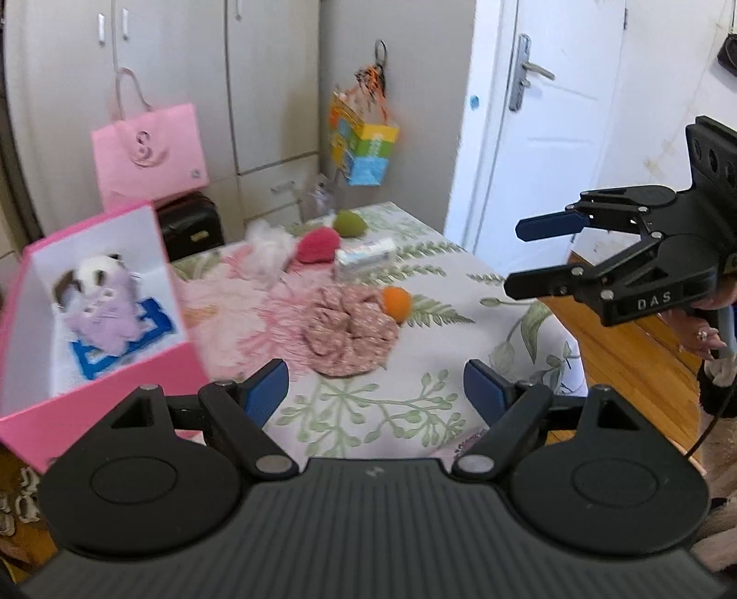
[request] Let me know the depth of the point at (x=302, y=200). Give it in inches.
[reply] 43.0 inches
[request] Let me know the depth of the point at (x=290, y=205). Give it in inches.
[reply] 42.2 inches
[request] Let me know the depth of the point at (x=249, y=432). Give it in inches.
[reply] 2.8 inches
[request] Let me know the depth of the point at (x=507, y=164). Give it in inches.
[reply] 29.0 inches
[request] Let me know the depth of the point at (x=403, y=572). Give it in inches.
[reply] 1.4 inches
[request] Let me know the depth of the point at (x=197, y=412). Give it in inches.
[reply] 3.3 inches
